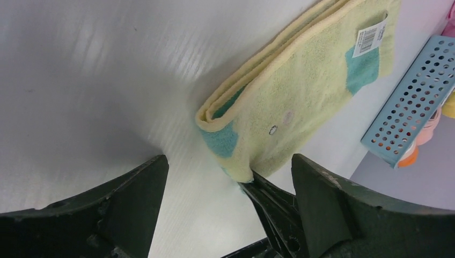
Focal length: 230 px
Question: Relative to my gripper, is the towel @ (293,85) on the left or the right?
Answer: To reach the towel @ (293,85), the hand has to go right.

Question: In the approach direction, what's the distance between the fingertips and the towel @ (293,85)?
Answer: The axial distance from the jaws to the towel @ (293,85) is 0.068 m.

